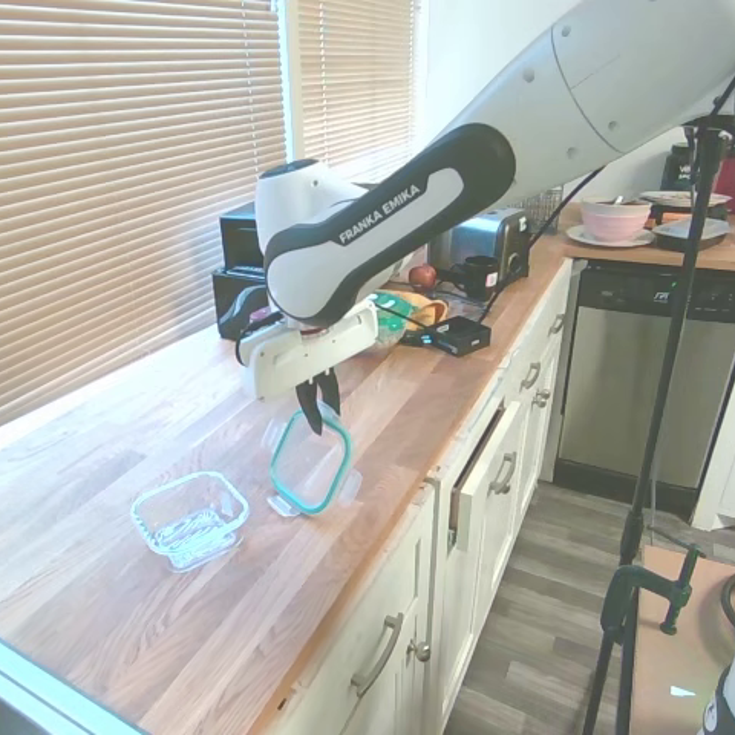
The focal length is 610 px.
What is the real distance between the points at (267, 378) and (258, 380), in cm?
1.3
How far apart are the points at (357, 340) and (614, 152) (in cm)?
39.7
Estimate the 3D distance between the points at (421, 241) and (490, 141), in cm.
8.8
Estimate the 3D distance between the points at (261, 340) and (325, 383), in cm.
12.9
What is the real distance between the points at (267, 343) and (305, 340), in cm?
5.8
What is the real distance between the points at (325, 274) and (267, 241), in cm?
15.1
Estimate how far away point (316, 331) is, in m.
0.714
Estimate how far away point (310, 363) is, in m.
0.742
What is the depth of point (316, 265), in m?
0.529
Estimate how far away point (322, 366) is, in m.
0.757
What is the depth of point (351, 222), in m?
0.499
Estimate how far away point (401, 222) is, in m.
0.479
